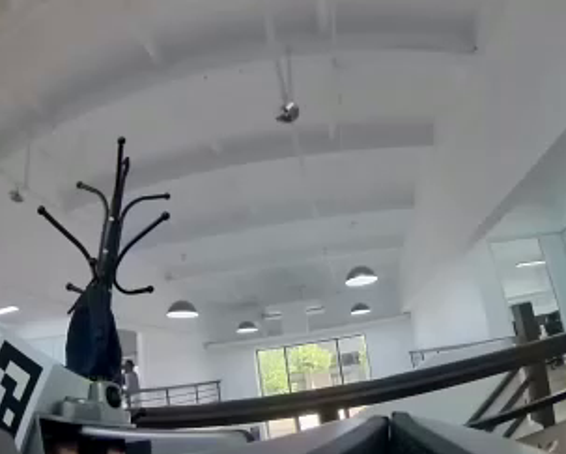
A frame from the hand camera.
Distance to pixel [303, 219] exceeds distance to pixel [172, 68] by how much?
[A] 1.98 metres
[B] 3.45 metres
A
Give me the depth of pixel [424, 154].
[A] 3.61 metres
[B] 5.75 metres
A
Are the camera and pixel [551, 144] separated by more than 3 metres?
[A] No
[B] Yes
A
Estimate the distance between the camera and pixel [451, 247].
[A] 1.47 metres
[B] 3.15 metres
[C] 6.77 metres
[D] 0.69 metres
B
